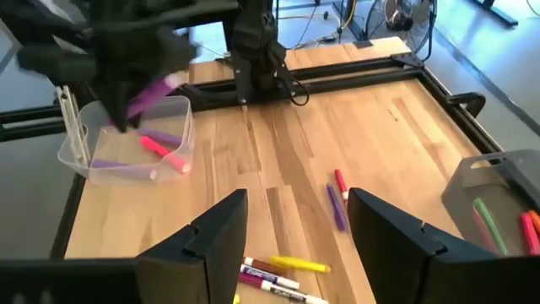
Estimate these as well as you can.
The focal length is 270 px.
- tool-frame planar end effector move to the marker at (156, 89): left 15 centimetres / up 1 centimetre
